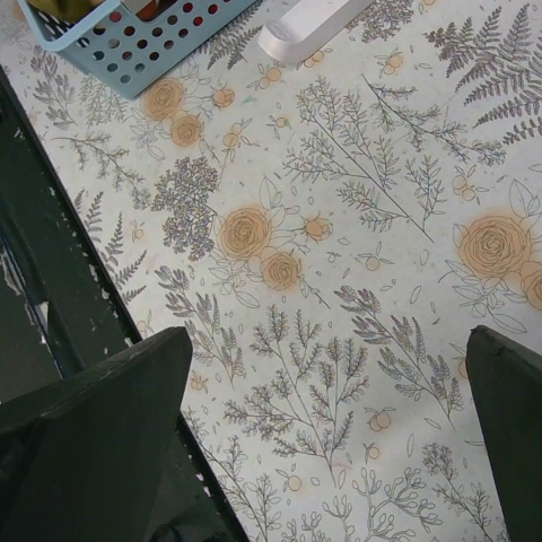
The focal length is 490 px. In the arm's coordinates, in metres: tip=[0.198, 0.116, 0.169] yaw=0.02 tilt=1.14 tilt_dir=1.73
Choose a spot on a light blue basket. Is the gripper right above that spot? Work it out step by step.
Light blue basket: pixel (125, 50)
Going straight down, the gripper lands at: (403, 367)
Gap right in the picture ~ -0.191 m
Gap up in the picture ~ 0.235 m
Picture right, in the arm's axes = (cos(yaw), sin(yaw)) = (cos(0.02), sin(0.02)) = (1.000, 0.020)
Picture up, in the arm's axes = (-sin(yaw), cos(yaw)) = (-0.020, 1.000)
Move = gap right * picture right + gap up * picture up = -0.191 * (1.000, 0.020) + 0.235 * (-0.020, 1.000) = (-0.196, 0.231) m
New position = tip + move = (0.198, 0.116) + (-0.196, 0.231) = (0.002, 0.347) m
Distance to move = sqrt((-0.196)**2 + 0.231**2) = 0.303 m
Lined up (within 0.02 m)? 0.303 >= 0.02, so no
